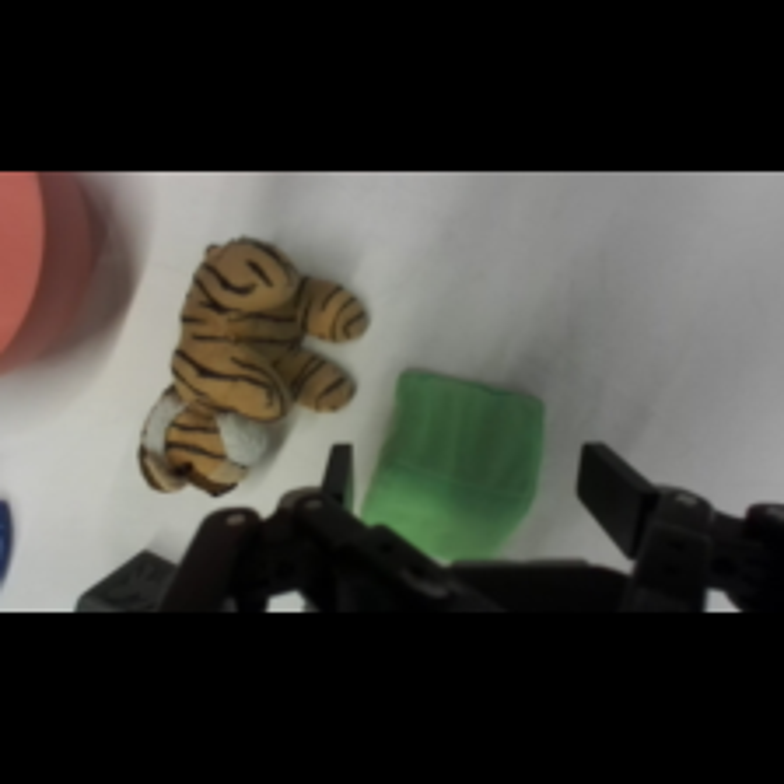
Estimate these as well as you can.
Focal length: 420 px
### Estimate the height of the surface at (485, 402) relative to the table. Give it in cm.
It's 2.0cm up.

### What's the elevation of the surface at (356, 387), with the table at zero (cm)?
Its height is 0.0cm.

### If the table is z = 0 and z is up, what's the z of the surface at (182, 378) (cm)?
Its height is 5.4cm.

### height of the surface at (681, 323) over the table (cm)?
Its height is 0.0cm.

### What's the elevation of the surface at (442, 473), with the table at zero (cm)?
It's 4.6cm up.

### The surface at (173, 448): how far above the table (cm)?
It's 5.2cm up.

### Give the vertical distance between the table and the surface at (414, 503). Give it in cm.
It's 4.7cm up.

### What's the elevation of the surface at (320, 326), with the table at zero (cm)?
It's 1.9cm up.

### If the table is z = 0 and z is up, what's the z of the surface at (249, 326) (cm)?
Its height is 5.0cm.

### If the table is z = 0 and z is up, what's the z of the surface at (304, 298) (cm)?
Its height is 2.1cm.

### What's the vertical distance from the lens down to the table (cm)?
It's 24.3cm up.

